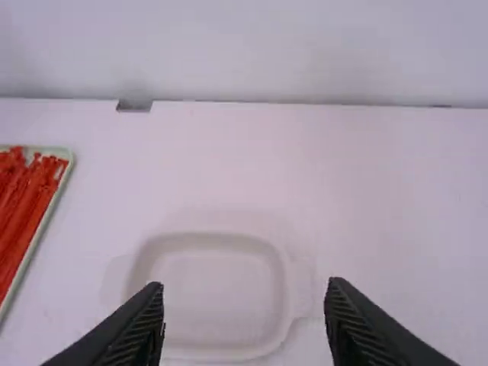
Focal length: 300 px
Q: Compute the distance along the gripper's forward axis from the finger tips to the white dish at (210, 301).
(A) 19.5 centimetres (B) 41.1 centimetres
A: A
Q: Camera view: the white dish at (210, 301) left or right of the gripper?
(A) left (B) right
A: A
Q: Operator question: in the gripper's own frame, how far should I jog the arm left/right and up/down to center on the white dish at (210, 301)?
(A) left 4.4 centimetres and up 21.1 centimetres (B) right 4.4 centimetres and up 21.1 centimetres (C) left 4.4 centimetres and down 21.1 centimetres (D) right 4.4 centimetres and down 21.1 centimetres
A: C
